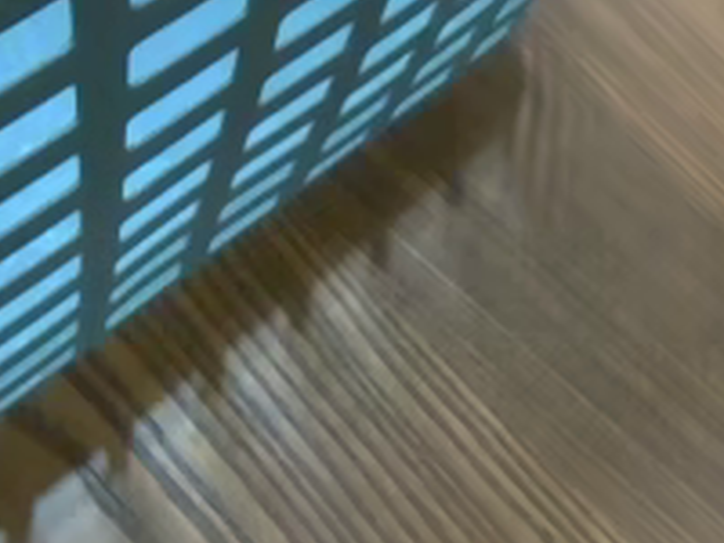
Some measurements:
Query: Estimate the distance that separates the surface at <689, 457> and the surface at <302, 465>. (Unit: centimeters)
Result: 13.3 centimeters
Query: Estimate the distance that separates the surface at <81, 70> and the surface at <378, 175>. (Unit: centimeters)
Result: 23.2 centimeters
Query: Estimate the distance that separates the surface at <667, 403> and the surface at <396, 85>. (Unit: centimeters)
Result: 14.6 centimeters
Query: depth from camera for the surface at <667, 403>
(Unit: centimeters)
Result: 40.0 centimeters
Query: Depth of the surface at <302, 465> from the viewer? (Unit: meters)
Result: 0.372 meters
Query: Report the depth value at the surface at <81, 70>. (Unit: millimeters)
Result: 194 millimeters
